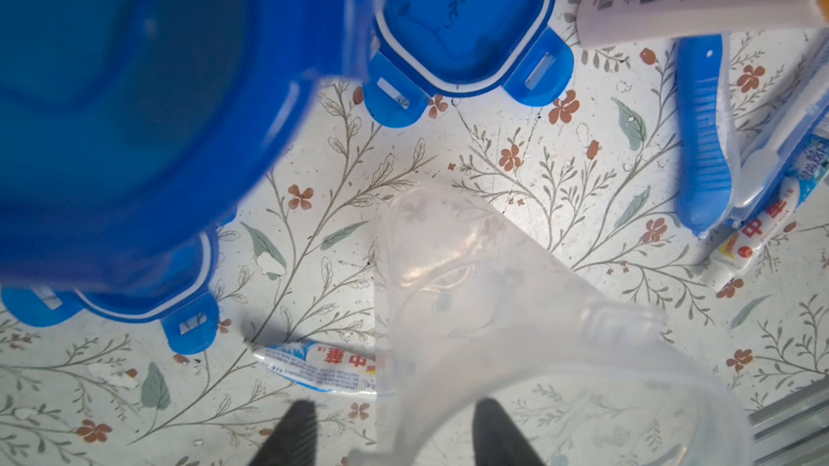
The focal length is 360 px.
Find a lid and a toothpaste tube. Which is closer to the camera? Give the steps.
Lid: pixel (461, 20), depth: about 16.1 cm
Toothpaste tube: pixel (327, 369), depth: about 21.7 cm
Compare the depths: 16.1 < 21.7
Closer to the camera: lid
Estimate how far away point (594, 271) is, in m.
0.21
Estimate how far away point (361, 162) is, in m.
0.18
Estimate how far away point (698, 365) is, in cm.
24.6
